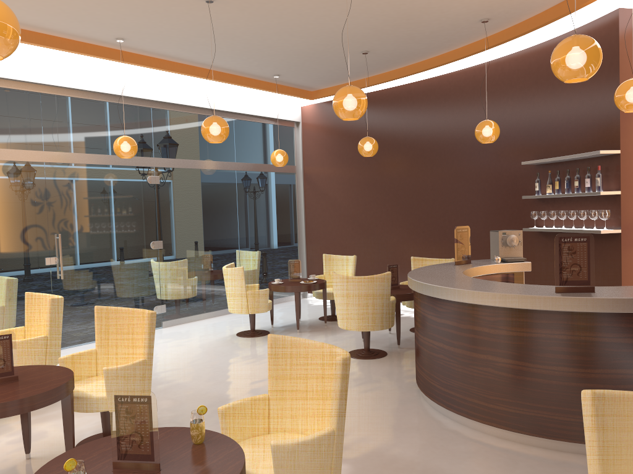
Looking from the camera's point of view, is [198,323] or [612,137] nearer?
[612,137]

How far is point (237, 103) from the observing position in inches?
375

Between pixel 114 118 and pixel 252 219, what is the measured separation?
302cm

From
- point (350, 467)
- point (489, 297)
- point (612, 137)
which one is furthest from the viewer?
point (612, 137)

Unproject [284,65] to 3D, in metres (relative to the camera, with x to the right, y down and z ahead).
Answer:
(-0.49, -2.65, 8.44)

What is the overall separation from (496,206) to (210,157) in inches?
183

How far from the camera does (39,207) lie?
23.3 ft

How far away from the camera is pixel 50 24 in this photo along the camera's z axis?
6.35 meters

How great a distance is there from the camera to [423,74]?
348 inches

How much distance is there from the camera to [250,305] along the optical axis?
24.7 ft

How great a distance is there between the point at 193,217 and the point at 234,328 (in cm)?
199

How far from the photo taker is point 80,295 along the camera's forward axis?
7.52 metres

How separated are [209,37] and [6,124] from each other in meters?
2.75

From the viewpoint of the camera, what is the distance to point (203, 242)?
911 cm

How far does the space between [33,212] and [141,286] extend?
1886mm

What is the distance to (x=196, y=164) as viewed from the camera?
898 centimetres

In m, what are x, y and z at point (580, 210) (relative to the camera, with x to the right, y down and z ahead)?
(3.18, -0.32, 6.61)

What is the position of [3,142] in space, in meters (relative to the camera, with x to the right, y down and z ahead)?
(-3.87, -1.17, 6.78)

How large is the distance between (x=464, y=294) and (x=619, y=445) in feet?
6.87

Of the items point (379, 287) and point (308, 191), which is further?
point (308, 191)

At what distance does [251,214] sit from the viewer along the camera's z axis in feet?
32.6

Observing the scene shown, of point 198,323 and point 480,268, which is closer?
point 480,268

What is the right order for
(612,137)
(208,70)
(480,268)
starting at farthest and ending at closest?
(208,70)
(612,137)
(480,268)
